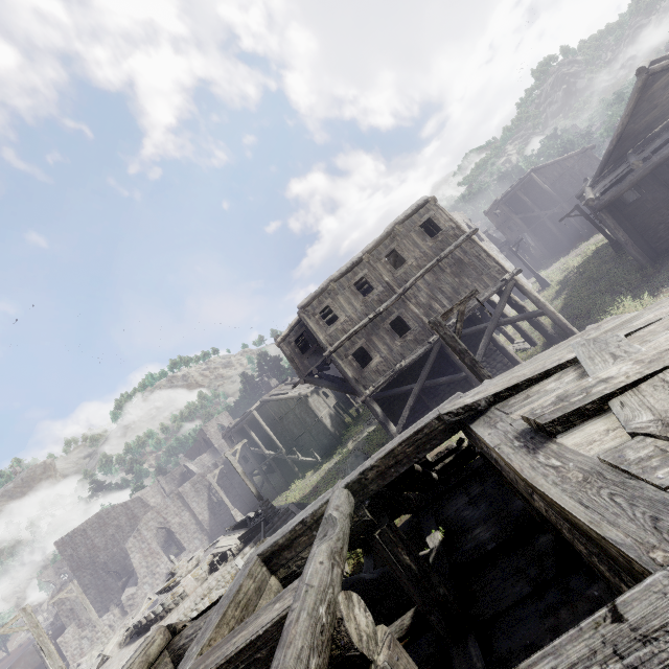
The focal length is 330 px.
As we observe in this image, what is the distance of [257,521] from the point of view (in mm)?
19438

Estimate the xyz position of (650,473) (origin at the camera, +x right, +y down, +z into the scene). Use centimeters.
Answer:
(155, 68, 164)

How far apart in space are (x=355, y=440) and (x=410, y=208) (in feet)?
68.8

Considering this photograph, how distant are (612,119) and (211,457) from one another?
270ft

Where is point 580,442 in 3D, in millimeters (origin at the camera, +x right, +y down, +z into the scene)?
(1662, 730, 2258)

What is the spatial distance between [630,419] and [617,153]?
22877 mm

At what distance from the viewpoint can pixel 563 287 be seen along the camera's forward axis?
90.6 feet

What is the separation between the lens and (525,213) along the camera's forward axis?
1764 inches

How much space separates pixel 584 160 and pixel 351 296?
41062mm

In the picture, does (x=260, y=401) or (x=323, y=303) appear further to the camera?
(x=260, y=401)

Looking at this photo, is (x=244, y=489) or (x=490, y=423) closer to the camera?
(x=490, y=423)

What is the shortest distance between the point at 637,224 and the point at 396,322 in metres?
14.3

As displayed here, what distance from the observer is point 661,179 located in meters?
16.9

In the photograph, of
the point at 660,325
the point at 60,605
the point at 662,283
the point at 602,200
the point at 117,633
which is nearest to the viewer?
the point at 660,325

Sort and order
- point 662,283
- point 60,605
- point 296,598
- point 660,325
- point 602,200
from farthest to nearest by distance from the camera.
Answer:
point 60,605, point 602,200, point 662,283, point 660,325, point 296,598

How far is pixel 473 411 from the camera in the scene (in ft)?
13.2

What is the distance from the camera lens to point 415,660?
5.46 meters

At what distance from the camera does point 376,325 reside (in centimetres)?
1688

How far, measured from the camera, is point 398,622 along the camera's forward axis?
687cm

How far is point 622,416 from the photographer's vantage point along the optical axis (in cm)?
220

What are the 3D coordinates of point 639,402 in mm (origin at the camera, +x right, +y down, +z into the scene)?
(2034, 457, 2232)

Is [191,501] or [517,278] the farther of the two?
[191,501]

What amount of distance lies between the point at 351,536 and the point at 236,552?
54.5ft
